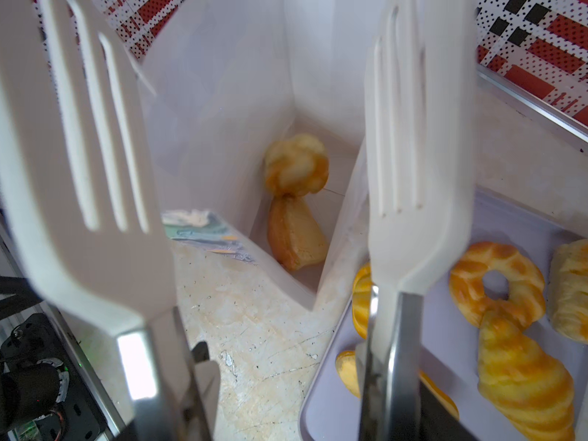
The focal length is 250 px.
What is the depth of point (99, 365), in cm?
36.1
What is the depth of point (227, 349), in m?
0.344
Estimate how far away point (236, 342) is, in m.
0.344
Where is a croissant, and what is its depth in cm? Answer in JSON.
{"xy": [527, 386], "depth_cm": 24.6}
